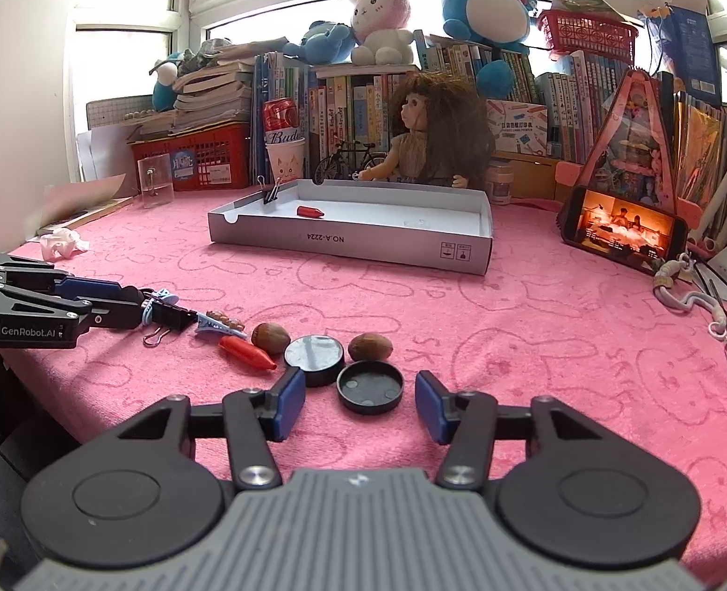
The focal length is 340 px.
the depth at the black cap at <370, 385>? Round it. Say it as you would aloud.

seventeen centimetres

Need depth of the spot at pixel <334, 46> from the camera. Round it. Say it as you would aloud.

sixty-one centimetres

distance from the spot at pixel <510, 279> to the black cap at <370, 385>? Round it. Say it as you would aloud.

nineteen centimetres

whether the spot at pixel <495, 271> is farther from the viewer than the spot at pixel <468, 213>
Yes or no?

no

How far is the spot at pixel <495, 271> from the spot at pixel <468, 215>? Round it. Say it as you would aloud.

nineteen centimetres

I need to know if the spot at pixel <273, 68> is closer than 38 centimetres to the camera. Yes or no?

no

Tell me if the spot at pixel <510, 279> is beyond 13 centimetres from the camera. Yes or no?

yes

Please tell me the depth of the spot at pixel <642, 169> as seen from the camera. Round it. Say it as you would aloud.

thirty-two centimetres

